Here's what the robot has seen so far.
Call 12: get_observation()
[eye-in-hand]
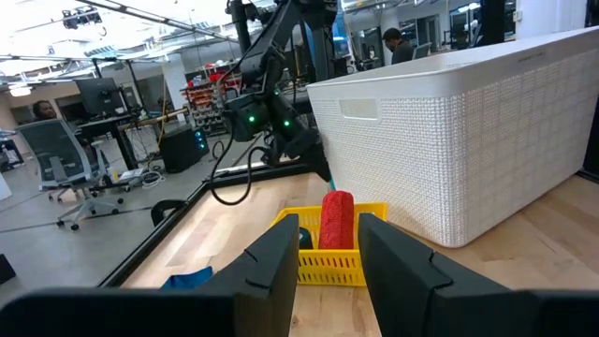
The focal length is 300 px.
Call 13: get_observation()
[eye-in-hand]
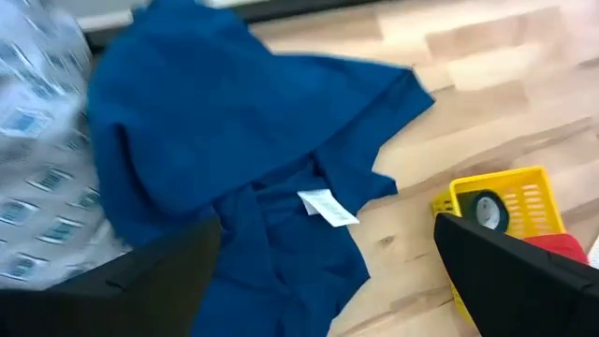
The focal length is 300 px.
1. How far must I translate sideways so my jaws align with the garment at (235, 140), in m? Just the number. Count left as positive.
+0.063
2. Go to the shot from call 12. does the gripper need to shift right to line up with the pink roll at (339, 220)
yes
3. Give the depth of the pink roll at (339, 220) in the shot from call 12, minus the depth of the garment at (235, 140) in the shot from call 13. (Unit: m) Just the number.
0.129
